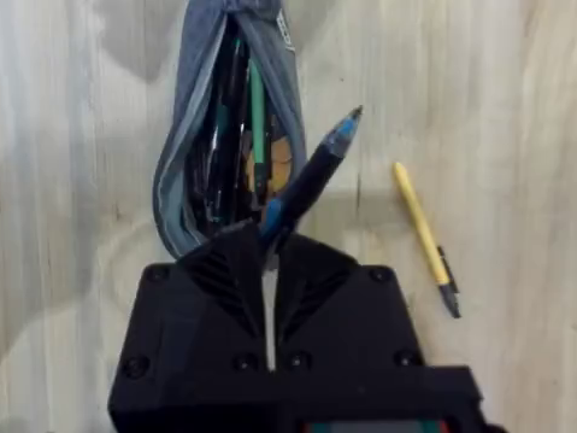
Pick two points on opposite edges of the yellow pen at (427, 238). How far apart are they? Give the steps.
True size ≈ 14.4 cm
Edge pixels: (397, 163), (459, 317)
Size in pixels = sqrt((459 - 397)^2 + (317 - 163)^2) = 166 px
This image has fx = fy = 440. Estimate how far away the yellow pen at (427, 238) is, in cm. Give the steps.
Distance from the camera = focal length * true size / size in pixels = 440 * 14.4 / 166 = 38.2 cm
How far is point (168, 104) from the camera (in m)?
0.375
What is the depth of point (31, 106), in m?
0.377
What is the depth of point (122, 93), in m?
0.375
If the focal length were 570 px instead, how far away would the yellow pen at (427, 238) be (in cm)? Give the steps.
Distance from the camera = focal length * true size / size in pixels = 570 * 14.4 / 166 = 49.4 cm
